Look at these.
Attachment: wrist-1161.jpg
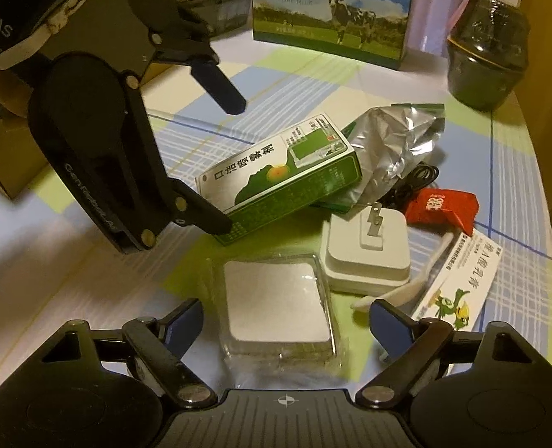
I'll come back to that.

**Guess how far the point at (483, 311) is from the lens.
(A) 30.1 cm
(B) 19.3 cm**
B

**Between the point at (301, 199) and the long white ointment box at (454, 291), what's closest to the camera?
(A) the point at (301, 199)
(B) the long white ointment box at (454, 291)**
B

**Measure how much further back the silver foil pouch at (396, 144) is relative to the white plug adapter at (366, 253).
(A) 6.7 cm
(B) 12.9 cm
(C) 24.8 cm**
A

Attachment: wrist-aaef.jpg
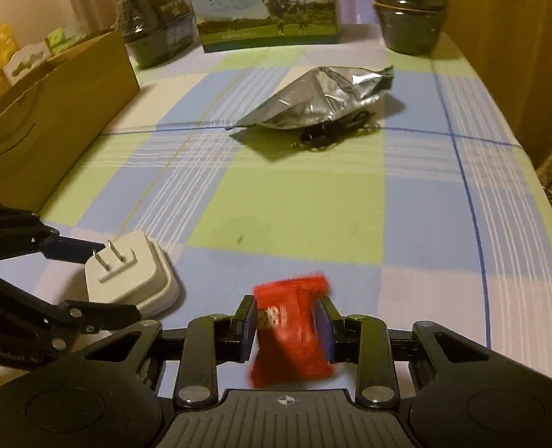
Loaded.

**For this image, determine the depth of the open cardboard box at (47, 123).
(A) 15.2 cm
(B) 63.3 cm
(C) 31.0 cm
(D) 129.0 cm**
C

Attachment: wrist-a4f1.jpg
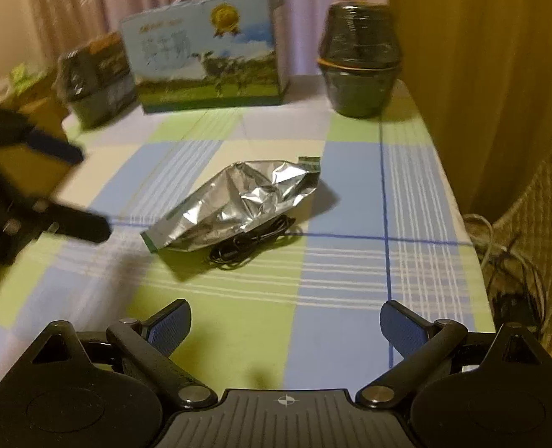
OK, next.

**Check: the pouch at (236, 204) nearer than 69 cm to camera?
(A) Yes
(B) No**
A

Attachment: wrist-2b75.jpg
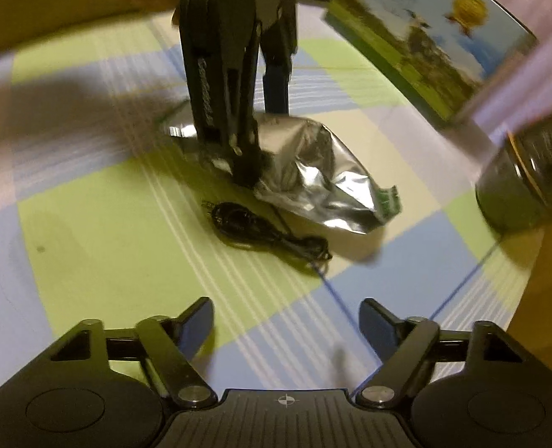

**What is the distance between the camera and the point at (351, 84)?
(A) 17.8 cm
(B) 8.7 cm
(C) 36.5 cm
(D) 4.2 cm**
C

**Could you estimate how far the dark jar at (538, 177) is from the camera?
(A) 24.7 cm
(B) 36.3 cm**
A

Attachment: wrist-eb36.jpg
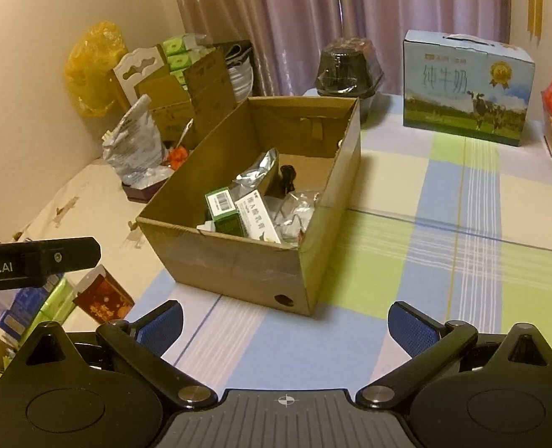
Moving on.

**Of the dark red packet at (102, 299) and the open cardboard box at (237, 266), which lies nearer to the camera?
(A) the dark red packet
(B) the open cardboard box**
B

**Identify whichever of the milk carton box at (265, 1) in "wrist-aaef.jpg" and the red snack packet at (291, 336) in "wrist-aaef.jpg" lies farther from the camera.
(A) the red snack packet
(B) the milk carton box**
B

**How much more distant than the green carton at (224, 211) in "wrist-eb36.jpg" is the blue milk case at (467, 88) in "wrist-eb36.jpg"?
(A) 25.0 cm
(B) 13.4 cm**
B

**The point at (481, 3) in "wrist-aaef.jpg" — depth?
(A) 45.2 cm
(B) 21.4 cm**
A

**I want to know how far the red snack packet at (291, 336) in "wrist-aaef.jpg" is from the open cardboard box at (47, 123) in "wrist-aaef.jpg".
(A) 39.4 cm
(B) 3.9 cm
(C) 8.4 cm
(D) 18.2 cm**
A

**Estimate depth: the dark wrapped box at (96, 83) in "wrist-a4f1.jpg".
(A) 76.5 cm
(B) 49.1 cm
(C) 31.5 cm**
B

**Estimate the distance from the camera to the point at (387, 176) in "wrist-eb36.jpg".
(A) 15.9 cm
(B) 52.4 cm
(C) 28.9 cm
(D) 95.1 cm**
B

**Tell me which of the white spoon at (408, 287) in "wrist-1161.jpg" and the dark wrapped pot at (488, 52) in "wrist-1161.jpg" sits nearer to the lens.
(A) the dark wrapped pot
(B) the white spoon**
B

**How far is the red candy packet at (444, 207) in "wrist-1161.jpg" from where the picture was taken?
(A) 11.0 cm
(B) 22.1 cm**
B

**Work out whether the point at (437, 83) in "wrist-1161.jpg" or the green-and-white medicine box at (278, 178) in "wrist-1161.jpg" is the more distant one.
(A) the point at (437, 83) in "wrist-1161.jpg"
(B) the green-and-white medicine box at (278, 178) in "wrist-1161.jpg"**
A

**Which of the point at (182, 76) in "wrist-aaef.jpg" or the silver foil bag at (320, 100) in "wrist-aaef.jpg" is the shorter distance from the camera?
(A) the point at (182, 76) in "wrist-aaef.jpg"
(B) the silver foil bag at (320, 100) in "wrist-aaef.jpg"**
B

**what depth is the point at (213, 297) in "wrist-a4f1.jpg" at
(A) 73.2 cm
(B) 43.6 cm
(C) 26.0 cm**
C

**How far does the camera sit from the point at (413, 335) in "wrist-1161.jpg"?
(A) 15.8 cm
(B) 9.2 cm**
B

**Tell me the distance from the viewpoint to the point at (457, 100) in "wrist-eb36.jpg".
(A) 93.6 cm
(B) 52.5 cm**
B

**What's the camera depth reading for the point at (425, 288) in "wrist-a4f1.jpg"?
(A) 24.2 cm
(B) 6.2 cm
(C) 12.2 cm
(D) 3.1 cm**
A

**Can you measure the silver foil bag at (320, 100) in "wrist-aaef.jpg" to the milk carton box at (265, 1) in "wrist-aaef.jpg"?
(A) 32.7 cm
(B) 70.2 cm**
A

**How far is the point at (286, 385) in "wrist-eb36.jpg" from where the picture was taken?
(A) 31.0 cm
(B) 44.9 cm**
A

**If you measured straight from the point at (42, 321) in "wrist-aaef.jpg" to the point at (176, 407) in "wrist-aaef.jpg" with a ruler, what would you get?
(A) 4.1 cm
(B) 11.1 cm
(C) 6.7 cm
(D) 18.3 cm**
B

